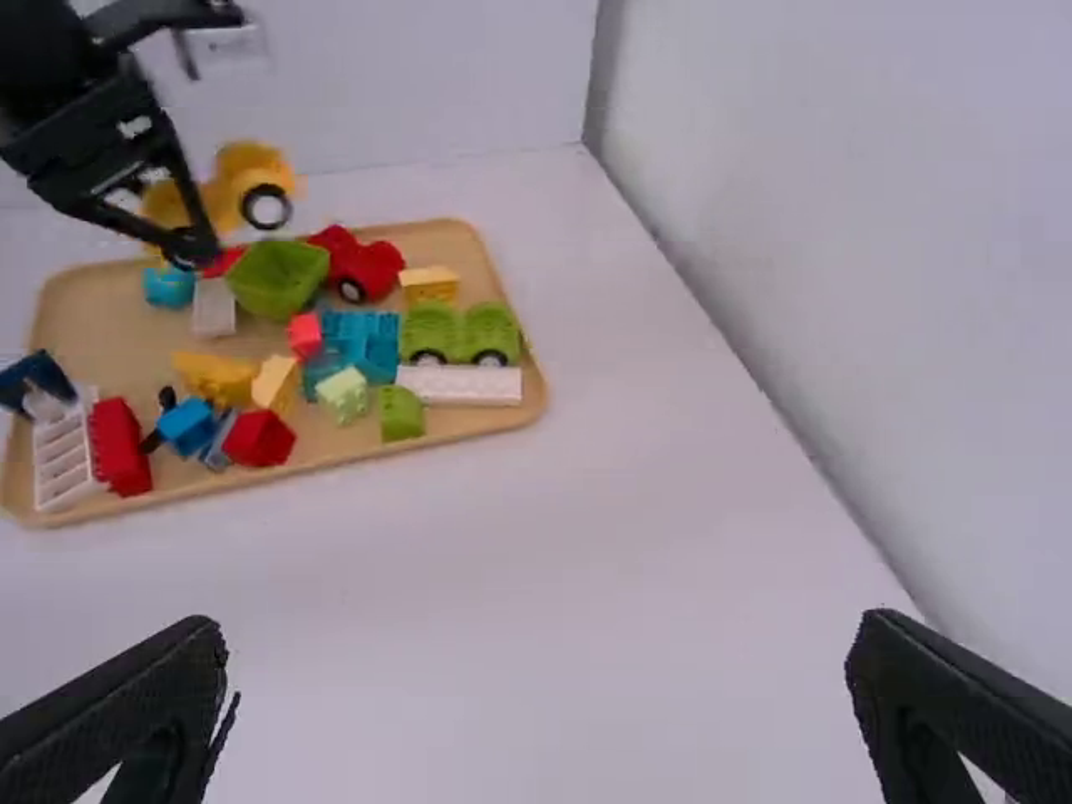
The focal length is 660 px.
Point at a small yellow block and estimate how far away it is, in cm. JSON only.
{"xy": [277, 384], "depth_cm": 46.7}
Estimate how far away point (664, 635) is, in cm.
40.7
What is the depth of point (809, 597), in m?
0.431
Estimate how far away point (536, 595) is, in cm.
41.7
